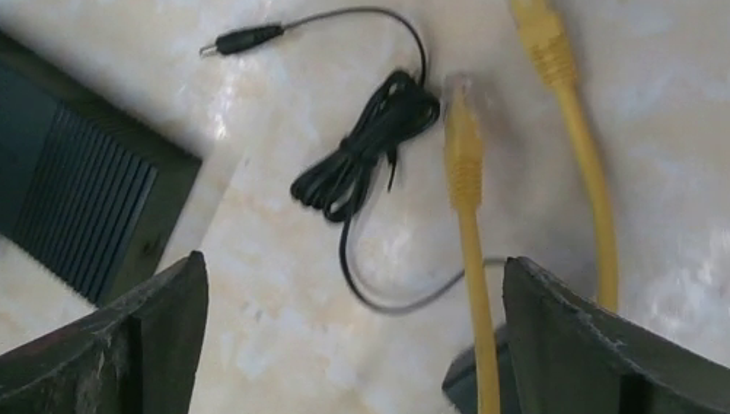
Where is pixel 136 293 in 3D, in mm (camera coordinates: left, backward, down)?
(42, -116, 16)

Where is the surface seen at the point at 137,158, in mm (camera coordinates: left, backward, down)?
(81, -225, -18)

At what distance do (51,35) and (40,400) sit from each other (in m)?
0.229

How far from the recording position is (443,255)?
22.3 centimetres

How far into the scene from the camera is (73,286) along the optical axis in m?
0.246

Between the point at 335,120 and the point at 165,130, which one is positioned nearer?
the point at 335,120

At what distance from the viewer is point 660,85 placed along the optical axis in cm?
19.0

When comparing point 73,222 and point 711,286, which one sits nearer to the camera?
point 711,286

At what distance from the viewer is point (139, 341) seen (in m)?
0.103

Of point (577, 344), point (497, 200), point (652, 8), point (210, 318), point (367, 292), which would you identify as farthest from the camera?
point (210, 318)

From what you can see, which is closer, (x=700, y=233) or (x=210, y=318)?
(x=700, y=233)

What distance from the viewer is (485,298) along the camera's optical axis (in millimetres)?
192

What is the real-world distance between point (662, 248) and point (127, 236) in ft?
0.606

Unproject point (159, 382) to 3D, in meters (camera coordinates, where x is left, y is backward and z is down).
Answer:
(0.037, -0.114, 0.031)

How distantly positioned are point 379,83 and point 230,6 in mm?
65

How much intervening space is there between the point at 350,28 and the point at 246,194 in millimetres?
75

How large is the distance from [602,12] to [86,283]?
0.680 ft

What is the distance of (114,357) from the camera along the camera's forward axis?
3.67 inches

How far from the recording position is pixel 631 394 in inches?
3.15

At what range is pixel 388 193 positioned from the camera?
0.225 m

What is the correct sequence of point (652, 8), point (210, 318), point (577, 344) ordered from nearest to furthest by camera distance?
point (577, 344), point (652, 8), point (210, 318)

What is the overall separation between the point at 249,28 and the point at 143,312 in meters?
0.144

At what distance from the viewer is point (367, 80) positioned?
22.0cm
